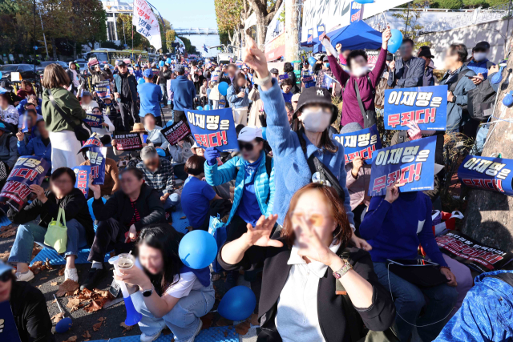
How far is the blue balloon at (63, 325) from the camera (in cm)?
281.2
